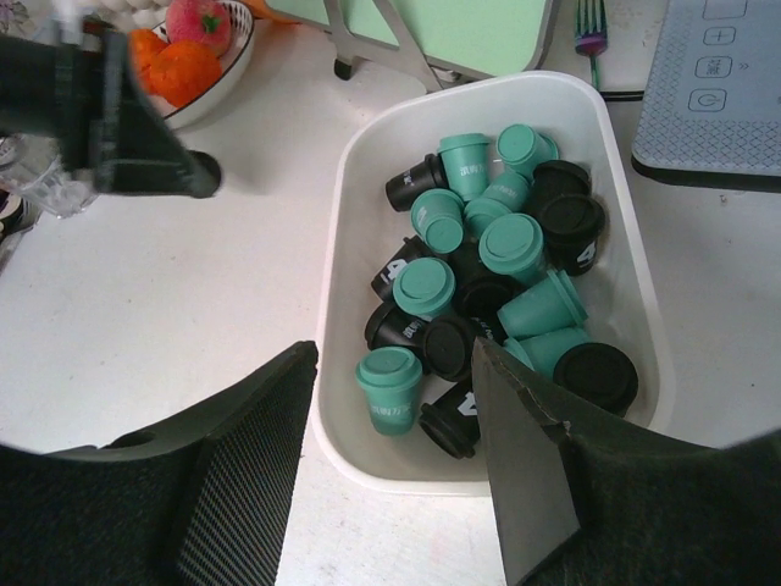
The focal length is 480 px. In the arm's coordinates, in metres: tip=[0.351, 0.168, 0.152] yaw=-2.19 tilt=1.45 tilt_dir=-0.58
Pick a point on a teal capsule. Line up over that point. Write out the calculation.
Teal capsule: at (388, 388)
Spot straight below the gripper: (459, 445)
Error right in the image ≈ -0.030 m
Error up in the image ≈ 0.027 m
Image right, in the arm's axes = (cos(yaw), sin(yaw)) = (cos(-2.19), sin(-2.19)) = (-0.580, -0.814)
Image up, in the arm's axes = (-sin(yaw), cos(yaw)) = (0.814, -0.580)
Move = error right × image right + error up × image up = -0.030 × (-0.580, -0.814) + 0.027 × (0.814, -0.580) = (0.039, 0.009) m
Goal = tip + move = (0.351, 0.168) + (0.039, 0.009) = (0.390, 0.177) m
Distance to move = √(0.039² + 0.009²) = 0.040 m
Already lined up (within 0.02 m)? 0.040 ≥ 0.02, so no
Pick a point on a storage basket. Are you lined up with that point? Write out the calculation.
Storage basket: at (336, 220)
Spot straight below the gripper: (459, 445)
Error right in the image ≈ -0.054 m
Error up in the image ≈ 0.125 m
Image right, in the arm's axes = (cos(yaw), sin(yaw)) = (cos(-2.19), sin(-2.19)) = (-0.580, -0.814)
Image up, in the arm's axes = (-sin(yaw), cos(yaw)) = (0.814, -0.580)
Move = error right × image right + error up × image up = -0.054 × (-0.580, -0.814) + 0.125 × (0.814, -0.580) = (0.133, -0.029) m
Goal = tip + move = (0.351, 0.168) + (0.133, -0.029) = (0.484, 0.139) m
Distance to move = √(0.133² + (-0.029)²) = 0.136 m
Lined up (within 0.02 m)? 0.136 ≥ 0.02, so no
